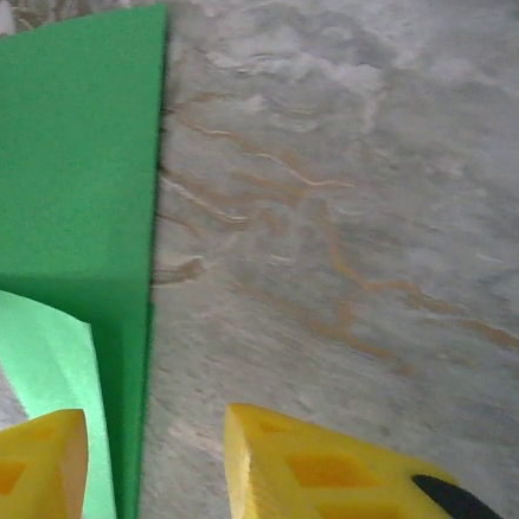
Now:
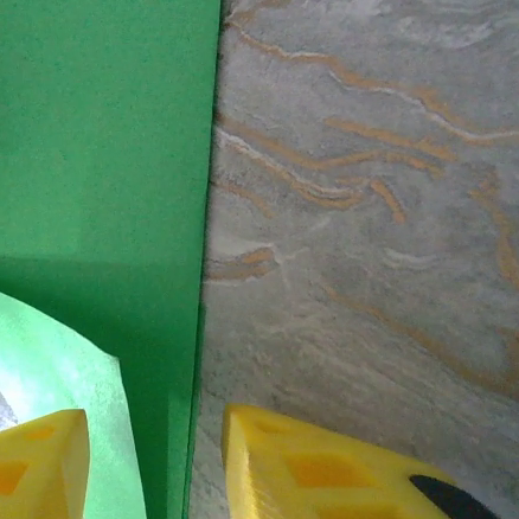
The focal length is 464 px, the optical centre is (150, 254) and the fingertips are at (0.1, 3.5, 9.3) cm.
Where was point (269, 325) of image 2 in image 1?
[200, 312]
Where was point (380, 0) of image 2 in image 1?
[261, 102]
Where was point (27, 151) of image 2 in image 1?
[33, 193]
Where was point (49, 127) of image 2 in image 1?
[43, 177]
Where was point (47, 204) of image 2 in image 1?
[47, 231]
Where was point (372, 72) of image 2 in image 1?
[258, 144]
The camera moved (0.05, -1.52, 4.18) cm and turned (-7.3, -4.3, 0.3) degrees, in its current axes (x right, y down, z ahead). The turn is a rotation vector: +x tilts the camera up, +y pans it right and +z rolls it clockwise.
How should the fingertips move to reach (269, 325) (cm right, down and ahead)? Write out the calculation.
Same point in image 1: (200, 312)
Lens distortion: small
Corrected for the turn = (200, 312) rotated by (7.3, 4.3, -0.3) degrees = (235, 253)
Disparity in y = 253 - 325 = -72 px
Pixels from centre = 253 - 254 = -1 px
Depth = (focal length * move down - pixels from centre * move ahead) / disparity = (464 * (-1.52) - (-1) * 4.18) / (-72) = (-705.28 - (-4.18)) / (-72) = -701.1 / (-72) = 9.7 cm
Right of the camera = (x - centre x) * depth / focal length = (269 - 150) * 9.7 / 464 = 2.5 cm
Down from the camera = (y - centre y) * depth / focal length = (325 - 254) * 9.7 / 464 = 1.5 cm
From the fingertips = (right, down, depth) - fingertips = (2.5, 1.5, 9.7) - (0.1, 3.5, 9.3) = (2.4, -2.0, 0.4) cm
Between the fingers? maybe
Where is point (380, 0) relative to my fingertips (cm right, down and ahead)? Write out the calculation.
Same point in image 1: (261, 102)
Lens distortion: small
Corrected for the turn = (261, 102) rotated by (7.3, 4.3, -0.3) degrees = (305, 28)
Disparity in x = 305 - 380 = -75 px
Pixels from centre = 305 - 150 = 155 px
Depth = (focal length * move right - pixels from centre * move ahead) / disparity = (464 * 0.05 - 155 * 4.18) / (-75) = (23.2 - 647.9) / (-75) = -624.7 / (-75) = 8.3 cm
Right of the camera = (x - centre x) * depth / focal length = (380 - 150) * 8.3 / 464 = 4.1 cm
Down from the camera = (y - centre y) * depth / focal length = (0 - 254) * 8.3 / 464 = -4.5 cm
From the fingertips = (right, down, depth) - fingertips = (4.1, -4.5, 8.3) - (0.1, 3.5, 9.3) = (4.0, -8.0, -1.0) cm
Between the fingers? no
